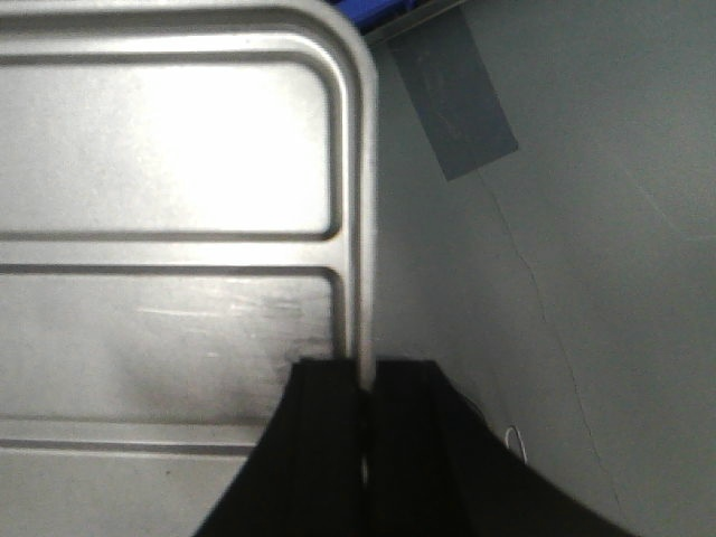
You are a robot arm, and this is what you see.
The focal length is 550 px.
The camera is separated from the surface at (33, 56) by 0.116 metres.
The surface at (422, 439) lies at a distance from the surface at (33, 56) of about 0.109 metres.
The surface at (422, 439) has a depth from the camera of 0.087 metres.
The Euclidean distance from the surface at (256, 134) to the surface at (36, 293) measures 0.061 metres.
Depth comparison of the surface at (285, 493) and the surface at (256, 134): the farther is the surface at (256, 134).
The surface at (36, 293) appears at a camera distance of 0.124 metres.
